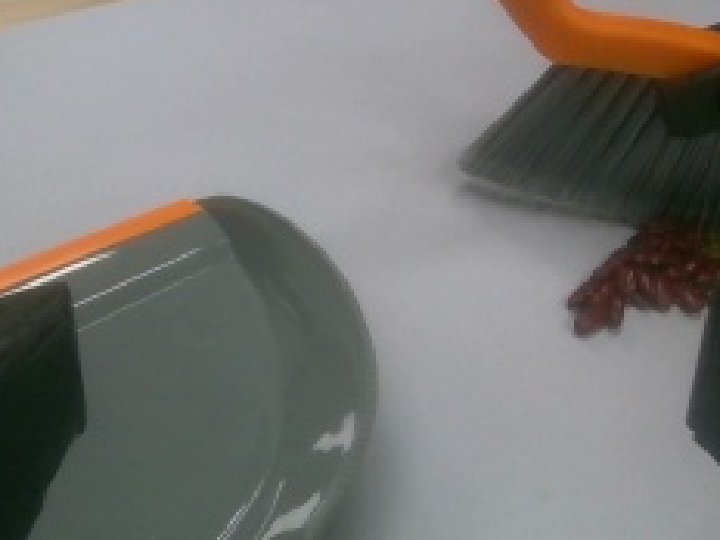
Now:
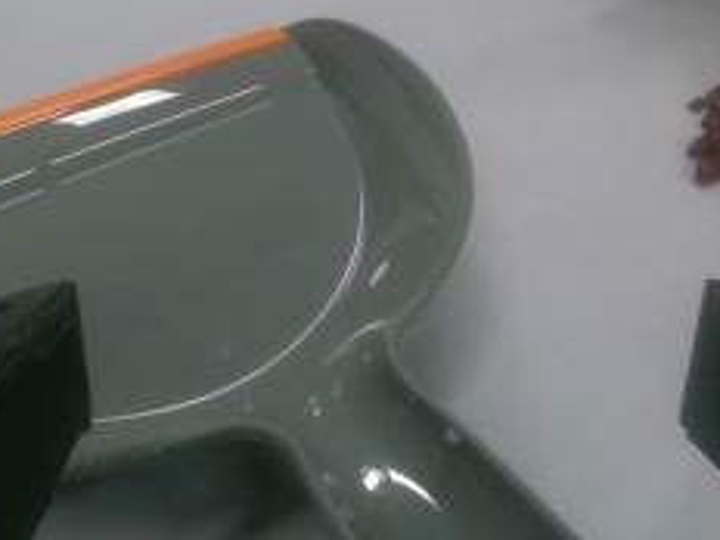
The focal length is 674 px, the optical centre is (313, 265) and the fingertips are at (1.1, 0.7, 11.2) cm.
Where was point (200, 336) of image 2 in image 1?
[130, 534]
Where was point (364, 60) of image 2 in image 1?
[268, 232]
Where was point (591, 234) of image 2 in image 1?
[488, 393]
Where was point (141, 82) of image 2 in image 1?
[82, 254]
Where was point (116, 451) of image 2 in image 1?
out of view
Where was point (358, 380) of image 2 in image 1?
out of view
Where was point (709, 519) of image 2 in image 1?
out of view
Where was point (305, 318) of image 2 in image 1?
[226, 514]
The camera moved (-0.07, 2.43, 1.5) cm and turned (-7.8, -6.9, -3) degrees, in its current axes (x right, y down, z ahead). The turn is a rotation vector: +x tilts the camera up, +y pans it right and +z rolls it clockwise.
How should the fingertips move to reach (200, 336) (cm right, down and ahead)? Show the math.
In image 1: (130, 534)
Lens distortion: small
Corrected for the turn = (130, 534) rotated by (7.8, 6.9, 3) degrees = (210, 420)
Disparity in y = 420 - 336 = 84 px
Pixels from centre = 420 - 265 = 155 px
Depth = (focal length · move down - pixels from centre · move ahead) / disparity = (674 · 2.43 - 155 · 1.5) / 84 = (1637.82 - 232.5) / 84 = 1405.32 / 84 = 16.7 cm
Right of the camera = (x - centre x) · depth / focal length = (200 - 313) · 16.7 / 674 = -2.8 cm
Down from the camera = (y - centre y) · depth / focal length = (336 - 265) · 16.7 / 674 = 1.8 cm
Offset = (right, down, depth) - fingertips = (-2.8, 1.8, 16.7) - (1.1, 0.7, 11.2) = (-3.9, 1.1, 5.5) cm
If I closed now, would that point be between the fingertips? no
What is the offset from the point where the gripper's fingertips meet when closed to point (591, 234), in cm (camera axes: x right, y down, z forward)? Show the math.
In image 1: (488, 393)
Lens distortion: small
Corrected for the turn = (488, 393) rotated by (7.8, 6.9, 3) degrees = (569, 314)
Disparity in y = 314 - 234 = 80 px
Pixels from centre = 314 - 265 = 49 px
Depth = (focal length · move down - pixels from centre · move ahead) / disparity = (674 · 2.43 - 49 · 1.5) / 80 = (1637.82 - 73.5) / 80 = 1564.32 / 80 = 19.6 cm
Right of the camera = (x - centre x) · depth / focal length = (591 - 313) · 19.6 / 674 = 8.1 cm
Down from the camera = (y - centre y) · depth / focal length = (234 - 265) · 19.6 / 674 = -0.9 cm
Offset = (right, down, depth) - fingertips = (8.1, -0.9, 19.6) - (1.1, 0.7, 11.2) = (7.0, -1.6, 8.4) cm
If I closed now, would that point be between the fingertips? no
